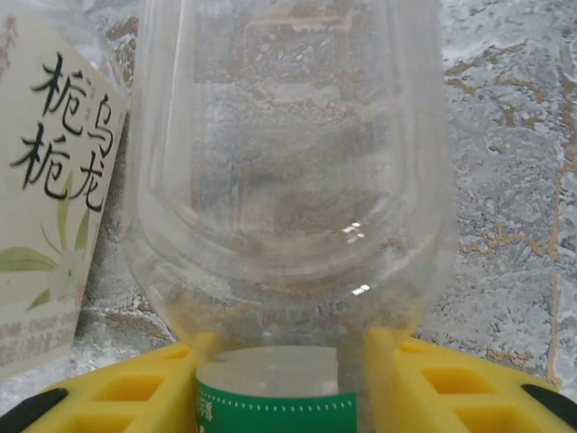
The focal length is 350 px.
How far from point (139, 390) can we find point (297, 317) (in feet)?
0.154

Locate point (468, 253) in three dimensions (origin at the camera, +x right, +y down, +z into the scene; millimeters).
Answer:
(52, 11, 102)

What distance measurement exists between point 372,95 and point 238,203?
2.19 inches

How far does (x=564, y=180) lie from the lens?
10.2 centimetres

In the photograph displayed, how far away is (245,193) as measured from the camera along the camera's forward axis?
0.371 ft

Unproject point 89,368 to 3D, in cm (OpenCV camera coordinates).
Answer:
(-6.3, 4.8, 10.9)

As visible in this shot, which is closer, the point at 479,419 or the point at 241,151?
the point at 479,419

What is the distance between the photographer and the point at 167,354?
0.078m

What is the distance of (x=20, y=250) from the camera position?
0.261ft

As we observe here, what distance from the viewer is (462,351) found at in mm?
98

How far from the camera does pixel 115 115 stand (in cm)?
11.0

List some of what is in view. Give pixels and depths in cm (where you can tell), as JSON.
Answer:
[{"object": "clear bottle", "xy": [288, 180]}, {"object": "white-labelled bottle", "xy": [46, 180], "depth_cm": 8.4}]

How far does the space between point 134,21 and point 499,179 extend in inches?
5.43

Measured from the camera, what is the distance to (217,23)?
0.125m

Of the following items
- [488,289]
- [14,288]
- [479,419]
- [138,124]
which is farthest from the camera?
[138,124]

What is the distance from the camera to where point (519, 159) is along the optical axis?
0.343 feet

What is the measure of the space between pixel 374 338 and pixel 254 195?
0.183ft

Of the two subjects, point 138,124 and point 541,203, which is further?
point 138,124
